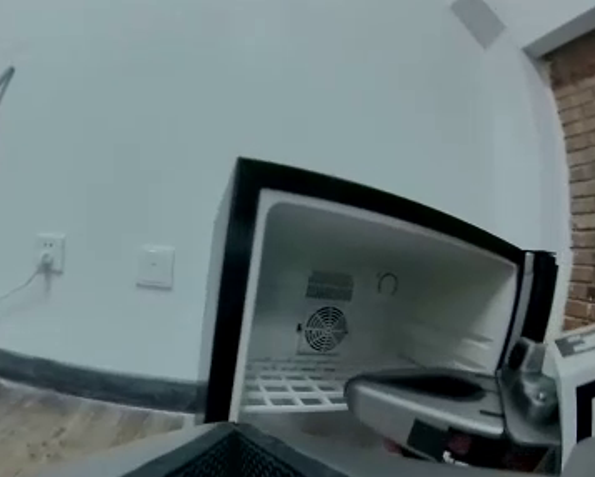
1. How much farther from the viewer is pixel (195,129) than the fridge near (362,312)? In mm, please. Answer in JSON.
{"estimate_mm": 106}
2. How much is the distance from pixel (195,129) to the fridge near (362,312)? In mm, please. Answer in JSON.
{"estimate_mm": 538}
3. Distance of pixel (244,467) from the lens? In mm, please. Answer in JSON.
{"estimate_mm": 74}
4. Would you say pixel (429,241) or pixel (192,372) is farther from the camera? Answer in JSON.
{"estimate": "pixel (192,372)"}
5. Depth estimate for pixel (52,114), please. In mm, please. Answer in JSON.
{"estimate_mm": 457}
